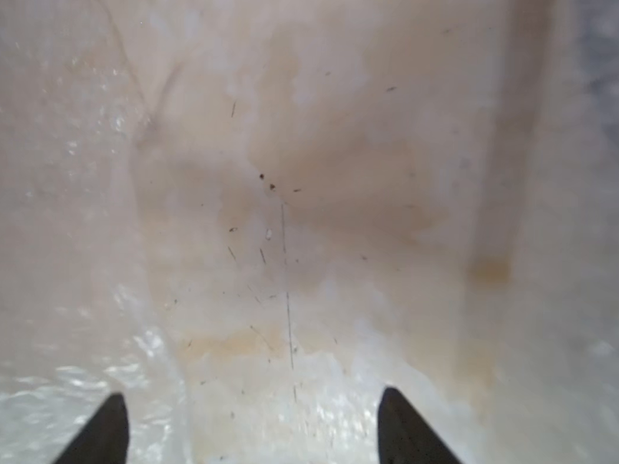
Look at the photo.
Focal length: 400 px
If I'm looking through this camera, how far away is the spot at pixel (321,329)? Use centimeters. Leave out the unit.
14.9
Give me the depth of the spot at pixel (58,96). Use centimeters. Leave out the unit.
16.0
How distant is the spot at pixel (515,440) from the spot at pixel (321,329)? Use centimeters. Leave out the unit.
6.5
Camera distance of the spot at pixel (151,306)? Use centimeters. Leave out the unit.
16.1
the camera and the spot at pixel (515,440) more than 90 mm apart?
yes
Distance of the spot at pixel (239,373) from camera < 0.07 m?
no
